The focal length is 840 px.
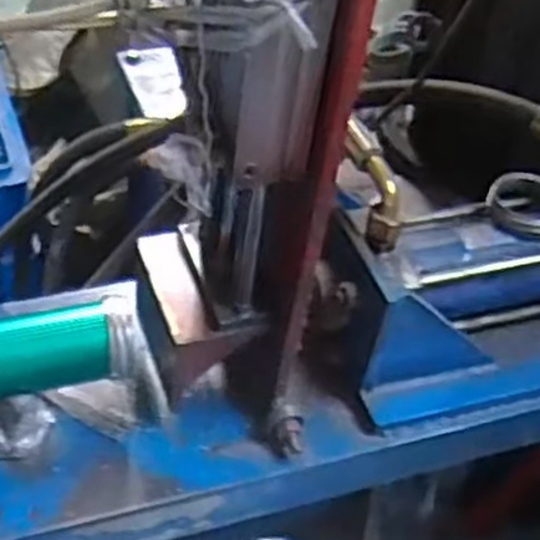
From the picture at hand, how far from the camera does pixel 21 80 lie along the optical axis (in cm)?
138.6

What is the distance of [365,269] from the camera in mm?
559

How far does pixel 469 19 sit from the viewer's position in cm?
79.1

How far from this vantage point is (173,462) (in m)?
0.556

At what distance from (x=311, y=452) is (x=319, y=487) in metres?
0.054

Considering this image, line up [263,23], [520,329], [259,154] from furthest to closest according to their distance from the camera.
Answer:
[520,329] > [259,154] > [263,23]

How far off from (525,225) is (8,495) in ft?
1.338

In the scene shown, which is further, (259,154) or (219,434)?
(219,434)

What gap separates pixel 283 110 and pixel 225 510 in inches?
11.54

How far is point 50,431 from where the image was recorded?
0.555 metres

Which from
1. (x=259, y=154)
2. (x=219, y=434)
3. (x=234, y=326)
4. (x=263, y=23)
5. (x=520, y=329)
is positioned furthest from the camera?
(x=520, y=329)

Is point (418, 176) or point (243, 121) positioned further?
point (418, 176)

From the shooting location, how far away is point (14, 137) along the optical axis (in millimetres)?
959

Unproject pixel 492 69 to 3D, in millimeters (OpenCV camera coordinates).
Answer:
(196, -177, 777)

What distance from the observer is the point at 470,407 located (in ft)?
2.030

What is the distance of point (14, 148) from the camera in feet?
3.118

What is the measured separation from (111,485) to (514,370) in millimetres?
311

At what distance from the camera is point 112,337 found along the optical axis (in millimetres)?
529

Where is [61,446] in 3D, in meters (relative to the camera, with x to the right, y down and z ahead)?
(-0.140, 0.118, 0.548)

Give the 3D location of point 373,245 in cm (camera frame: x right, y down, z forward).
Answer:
(7.0, -1.6, 57.7)

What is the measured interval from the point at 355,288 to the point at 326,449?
0.378 ft

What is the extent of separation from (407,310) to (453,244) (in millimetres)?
81
